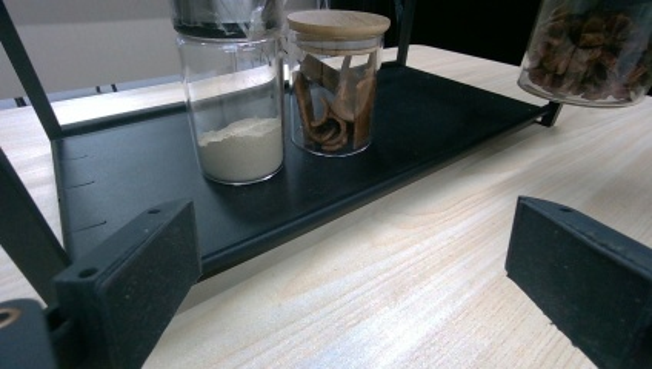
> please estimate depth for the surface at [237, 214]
7.4 inches from the camera.
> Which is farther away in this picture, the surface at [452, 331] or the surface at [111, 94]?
The surface at [111, 94].
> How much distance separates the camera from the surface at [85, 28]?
Depth: 49.0 inches.
